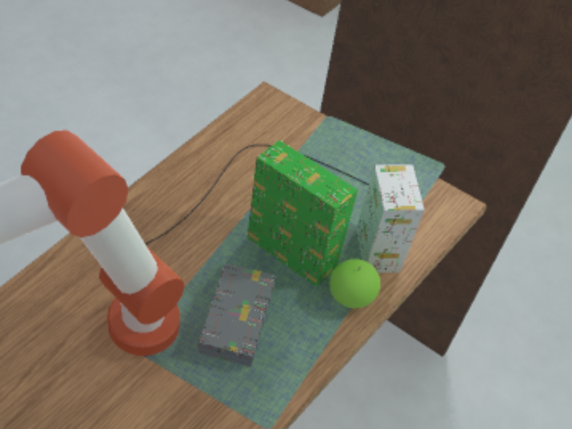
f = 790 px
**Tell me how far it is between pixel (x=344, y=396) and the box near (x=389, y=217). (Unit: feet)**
It comes to 3.6 feet.

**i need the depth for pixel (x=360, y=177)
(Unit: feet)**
Roughly 5.3 feet from the viewpoint.

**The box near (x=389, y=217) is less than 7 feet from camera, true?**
yes

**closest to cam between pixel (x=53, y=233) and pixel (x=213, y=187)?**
The closer one is pixel (x=213, y=187).

